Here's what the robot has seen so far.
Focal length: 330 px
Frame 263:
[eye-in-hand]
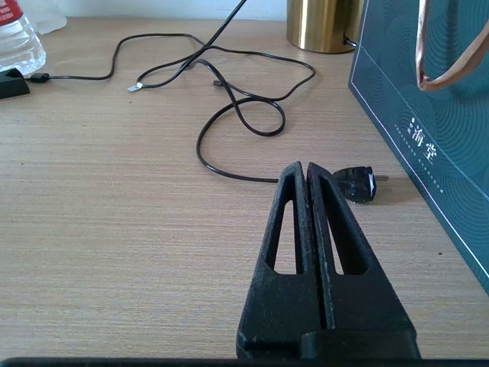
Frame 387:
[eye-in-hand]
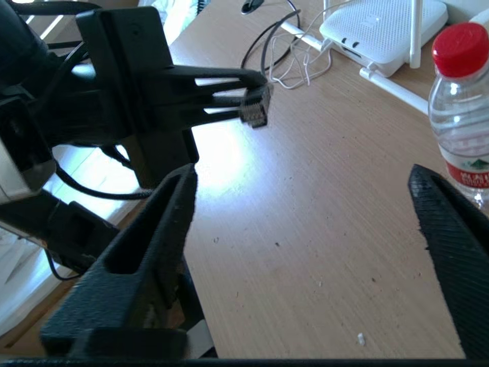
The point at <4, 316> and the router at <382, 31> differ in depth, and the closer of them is the router at <382, 31>.
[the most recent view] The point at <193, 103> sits 20.4 cm from the camera.
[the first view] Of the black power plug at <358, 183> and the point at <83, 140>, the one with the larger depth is the point at <83, 140>.
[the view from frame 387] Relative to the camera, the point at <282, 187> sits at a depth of 50.5 cm.
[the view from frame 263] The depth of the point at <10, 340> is 21.8 cm.
